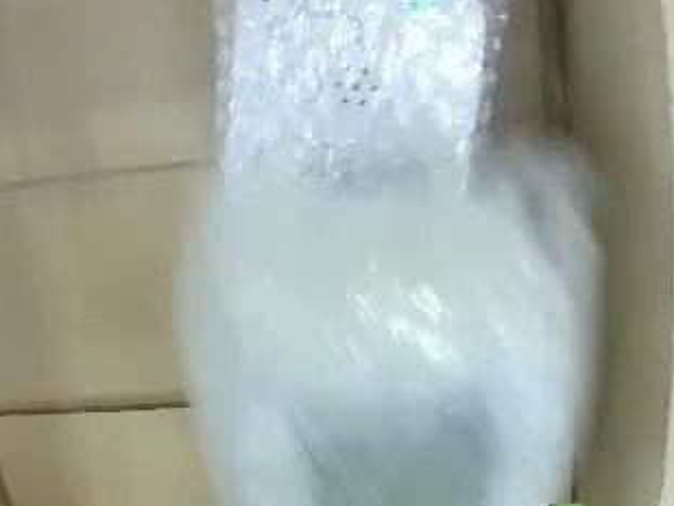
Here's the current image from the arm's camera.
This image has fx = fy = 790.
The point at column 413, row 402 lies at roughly 19.8cm from the camera.
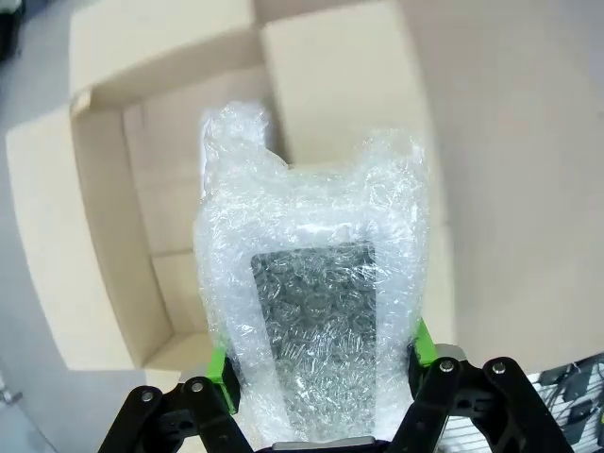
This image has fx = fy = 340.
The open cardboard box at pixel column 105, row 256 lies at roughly 36.6cm from the camera.
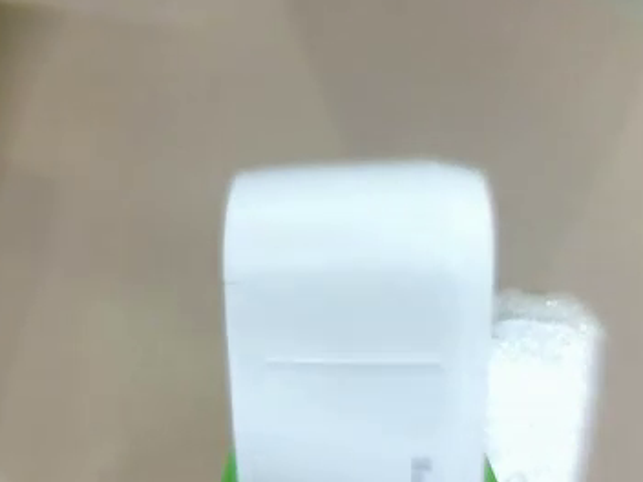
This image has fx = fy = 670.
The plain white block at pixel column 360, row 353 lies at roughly 10.4cm from the camera.
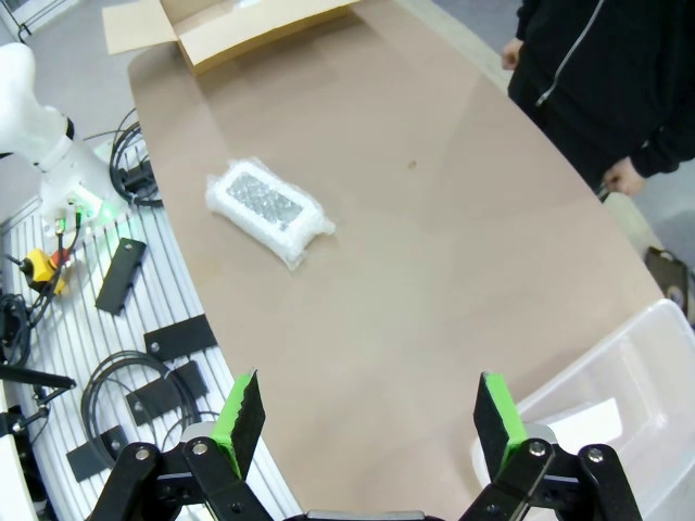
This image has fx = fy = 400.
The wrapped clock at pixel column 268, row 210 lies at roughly 50.9cm from the camera.
